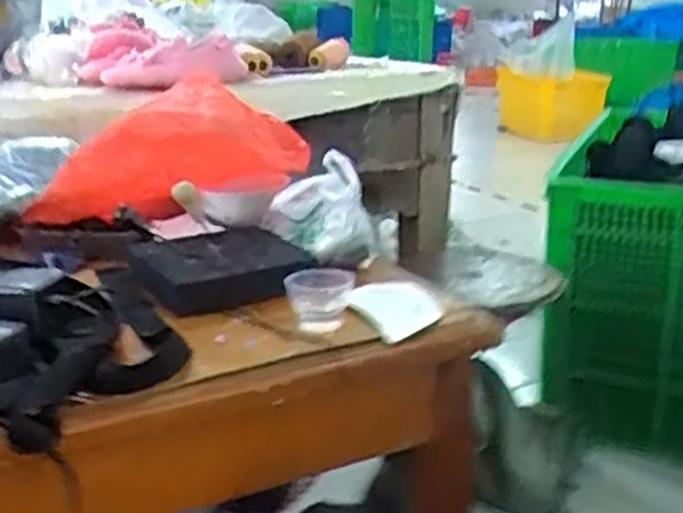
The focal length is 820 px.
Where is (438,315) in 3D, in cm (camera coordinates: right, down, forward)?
(8.7, 5.3, 73.1)

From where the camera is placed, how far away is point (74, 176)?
967mm

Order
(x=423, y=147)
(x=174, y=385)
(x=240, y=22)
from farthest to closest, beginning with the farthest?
(x=240, y=22)
(x=423, y=147)
(x=174, y=385)

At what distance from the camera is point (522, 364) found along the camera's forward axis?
1.59 metres

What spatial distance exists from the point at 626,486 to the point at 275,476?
3.566ft

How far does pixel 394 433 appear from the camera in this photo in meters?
0.65

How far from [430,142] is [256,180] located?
0.61m

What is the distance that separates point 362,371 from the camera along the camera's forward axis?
667 mm

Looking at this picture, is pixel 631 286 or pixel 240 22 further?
pixel 240 22

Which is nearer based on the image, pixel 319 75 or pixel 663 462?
pixel 319 75

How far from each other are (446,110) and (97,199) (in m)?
0.66

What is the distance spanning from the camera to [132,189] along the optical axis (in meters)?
0.95

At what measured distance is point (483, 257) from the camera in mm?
1311

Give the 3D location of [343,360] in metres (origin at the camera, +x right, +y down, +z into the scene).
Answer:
(0.002, 0.084, 0.669)

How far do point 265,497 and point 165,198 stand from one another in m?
0.51

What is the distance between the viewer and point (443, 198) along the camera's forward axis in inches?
61.42

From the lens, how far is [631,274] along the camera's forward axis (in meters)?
1.42

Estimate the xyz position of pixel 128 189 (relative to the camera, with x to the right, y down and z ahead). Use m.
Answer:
(-0.244, -0.077, 0.953)

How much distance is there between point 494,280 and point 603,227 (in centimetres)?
33.3

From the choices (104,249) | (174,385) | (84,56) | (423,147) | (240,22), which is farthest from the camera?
(240,22)

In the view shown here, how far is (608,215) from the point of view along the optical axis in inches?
56.20

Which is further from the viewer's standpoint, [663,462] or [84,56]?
[663,462]

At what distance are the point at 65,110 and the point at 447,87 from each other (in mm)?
614
